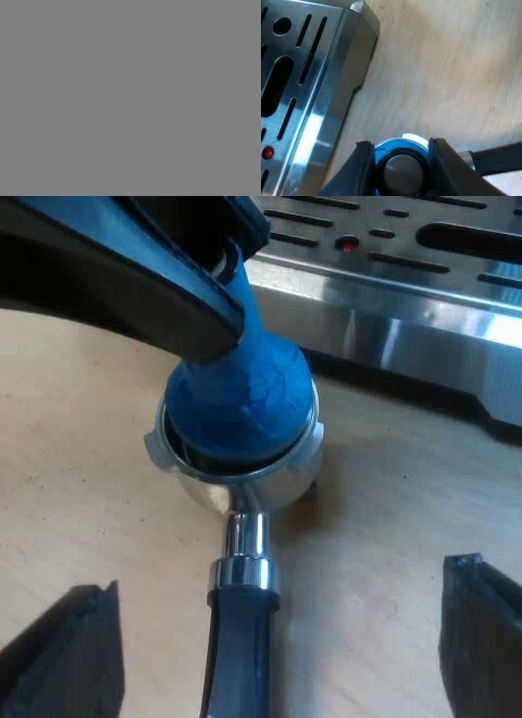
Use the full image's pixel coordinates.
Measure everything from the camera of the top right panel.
Input: ok so the blue tamper located at <400, 169> and the surface at <321, 28>, which one is further away from the camera in this shot
Output: The farther one is the surface at <321, 28>.
Input: If you stretched a string from the blue tamper located at <400, 169> straight to the handle located at <499, 157>, how long would it be (mm)? A rough figure will do.
Output: Approximately 123 millimeters.
Input: Estimate how far the surface at <415, 99> lies from the surface at <322, 157> in the physical scene. In mm, please. A rough figure will do.
Output: It's about 107 millimeters.
Input: How far back from the lens is the handle located at <499, 157> (mm)? A rough figure will do.
Output: I'd estimate 200 millimeters.
Input: How far does the camera sit from the surface at <316, 6> (mm)? A rough figure will do.
Output: Approximately 233 millimeters.
Input: what depth is the surface at <370, 58> at
In mm, please. A rough figure will do.
Output: About 275 millimeters.
